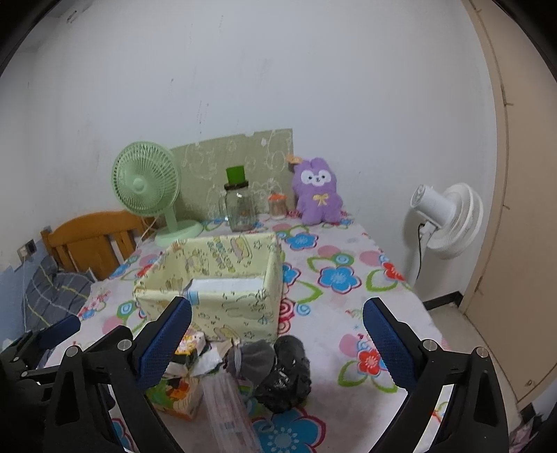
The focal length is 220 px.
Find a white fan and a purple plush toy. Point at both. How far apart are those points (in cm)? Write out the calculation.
White fan: pixel (453, 216), depth ≈ 53.7 cm
Purple plush toy: pixel (314, 181), depth ≈ 60.5 cm
Offset in the image plane ≈ 49.3 cm
Depth offset = 60.5 - 53.7 = 6.8 cm
Distance = √(offset in the image plane² + depth offset²) = √(49.3² + 6.8²) = 49.8 cm
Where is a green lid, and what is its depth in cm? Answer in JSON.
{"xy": [236, 176], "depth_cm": 56.9}
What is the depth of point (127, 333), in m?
0.12
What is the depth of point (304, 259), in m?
0.46
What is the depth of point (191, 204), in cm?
73.4
